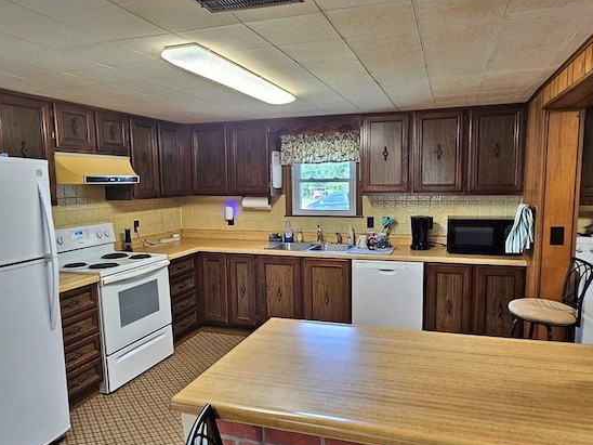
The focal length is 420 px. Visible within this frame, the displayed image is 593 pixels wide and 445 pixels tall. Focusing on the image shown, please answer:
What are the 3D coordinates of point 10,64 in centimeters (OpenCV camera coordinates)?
(-155, -86, 235)

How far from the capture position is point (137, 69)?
2.48 metres

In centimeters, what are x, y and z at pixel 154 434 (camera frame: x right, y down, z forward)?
(-92, 137, 270)

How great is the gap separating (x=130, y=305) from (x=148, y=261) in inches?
15.7

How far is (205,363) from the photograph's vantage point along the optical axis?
3733 mm

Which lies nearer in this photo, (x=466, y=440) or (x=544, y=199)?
(x=466, y=440)

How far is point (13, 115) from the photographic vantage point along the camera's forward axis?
2956mm

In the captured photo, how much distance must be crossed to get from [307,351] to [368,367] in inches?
9.8

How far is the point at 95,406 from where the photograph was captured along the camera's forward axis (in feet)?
9.99

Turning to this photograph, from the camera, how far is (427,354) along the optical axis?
1502mm

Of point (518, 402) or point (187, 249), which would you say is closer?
point (518, 402)

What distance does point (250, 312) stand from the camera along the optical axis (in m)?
4.39

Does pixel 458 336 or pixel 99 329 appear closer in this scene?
pixel 458 336

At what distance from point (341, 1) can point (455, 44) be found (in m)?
0.79

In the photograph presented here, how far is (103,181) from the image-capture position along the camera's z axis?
11.3 ft

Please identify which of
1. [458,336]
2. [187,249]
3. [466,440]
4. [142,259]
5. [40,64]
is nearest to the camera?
[466,440]

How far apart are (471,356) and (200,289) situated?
3464 millimetres

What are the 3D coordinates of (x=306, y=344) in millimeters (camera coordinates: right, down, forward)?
(41, 474, 1618)

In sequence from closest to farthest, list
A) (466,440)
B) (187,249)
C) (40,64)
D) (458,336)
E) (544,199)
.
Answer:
(466,440) → (458,336) → (40,64) → (544,199) → (187,249)

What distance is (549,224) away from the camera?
10.0ft

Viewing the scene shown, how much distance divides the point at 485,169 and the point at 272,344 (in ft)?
9.76

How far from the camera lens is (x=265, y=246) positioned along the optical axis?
4.53m

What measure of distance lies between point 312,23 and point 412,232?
106 inches
